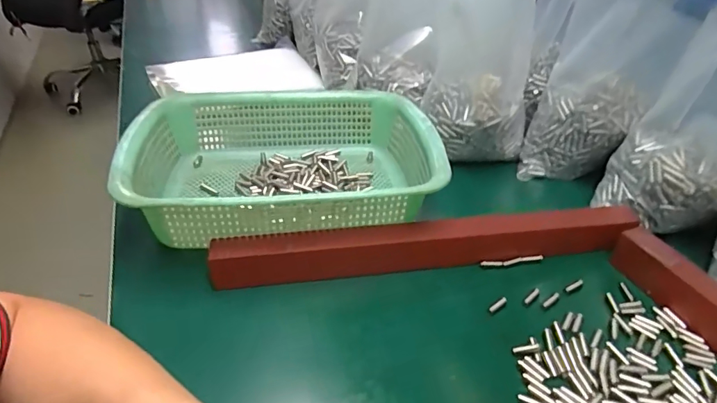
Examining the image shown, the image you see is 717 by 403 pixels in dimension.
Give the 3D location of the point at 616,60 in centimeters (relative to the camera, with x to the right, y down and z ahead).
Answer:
(27.0, -14.8, 47.2)

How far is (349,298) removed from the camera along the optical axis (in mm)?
395

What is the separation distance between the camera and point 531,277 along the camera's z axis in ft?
1.38

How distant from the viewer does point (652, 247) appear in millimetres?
406

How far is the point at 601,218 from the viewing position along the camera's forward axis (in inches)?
17.31

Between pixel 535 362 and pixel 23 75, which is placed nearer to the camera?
pixel 535 362

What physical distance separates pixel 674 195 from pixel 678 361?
162 millimetres

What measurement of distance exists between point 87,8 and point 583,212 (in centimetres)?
229.4

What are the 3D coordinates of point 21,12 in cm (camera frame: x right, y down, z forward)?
(-143.3, -80.8, 195.6)

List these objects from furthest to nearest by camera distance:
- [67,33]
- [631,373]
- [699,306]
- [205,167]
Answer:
[67,33]
[205,167]
[699,306]
[631,373]

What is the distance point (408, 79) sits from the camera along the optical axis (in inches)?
23.93

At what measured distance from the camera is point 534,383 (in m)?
0.33

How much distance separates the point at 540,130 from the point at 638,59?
0.12m

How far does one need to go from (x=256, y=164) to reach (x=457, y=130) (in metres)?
0.24

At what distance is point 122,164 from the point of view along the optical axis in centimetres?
39.6

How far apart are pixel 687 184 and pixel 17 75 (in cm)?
269.0

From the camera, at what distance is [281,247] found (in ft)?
1.28

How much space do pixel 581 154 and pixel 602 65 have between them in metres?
0.10

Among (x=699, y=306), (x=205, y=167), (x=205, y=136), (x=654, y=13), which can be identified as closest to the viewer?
(x=699, y=306)

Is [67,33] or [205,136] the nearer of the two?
[205,136]

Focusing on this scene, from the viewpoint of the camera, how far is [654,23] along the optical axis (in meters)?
0.44

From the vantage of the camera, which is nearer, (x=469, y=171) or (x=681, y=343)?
(x=681, y=343)

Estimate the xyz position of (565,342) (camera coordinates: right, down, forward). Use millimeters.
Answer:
(164, 112, 361)
